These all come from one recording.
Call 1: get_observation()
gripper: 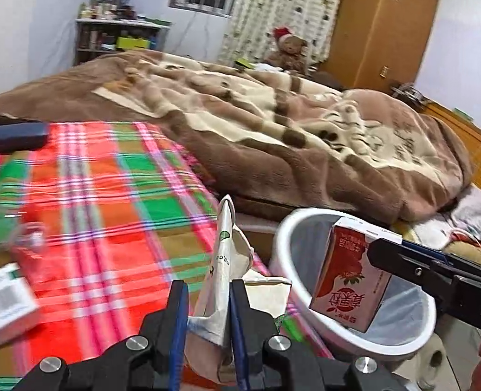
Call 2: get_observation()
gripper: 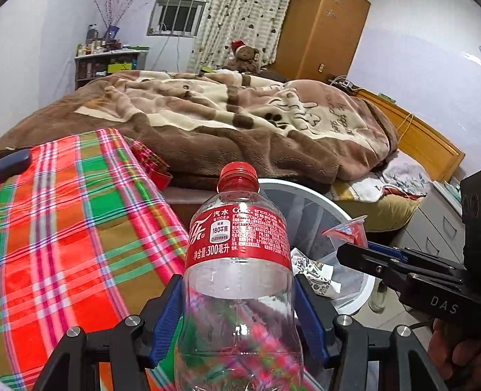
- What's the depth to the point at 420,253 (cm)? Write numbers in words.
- fourteen centimetres
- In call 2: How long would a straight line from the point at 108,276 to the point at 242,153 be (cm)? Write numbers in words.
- forty-six centimetres
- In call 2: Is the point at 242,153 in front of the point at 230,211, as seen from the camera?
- no
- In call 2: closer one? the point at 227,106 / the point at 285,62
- the point at 227,106
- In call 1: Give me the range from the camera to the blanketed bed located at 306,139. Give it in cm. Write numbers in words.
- eighty-eight centimetres
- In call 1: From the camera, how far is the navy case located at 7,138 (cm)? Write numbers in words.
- thirty-two centimetres
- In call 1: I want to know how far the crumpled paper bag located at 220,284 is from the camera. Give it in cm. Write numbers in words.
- eleven centimetres
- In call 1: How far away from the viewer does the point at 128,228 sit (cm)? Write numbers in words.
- twenty-eight centimetres
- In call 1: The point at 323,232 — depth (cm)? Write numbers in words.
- forty-two centimetres
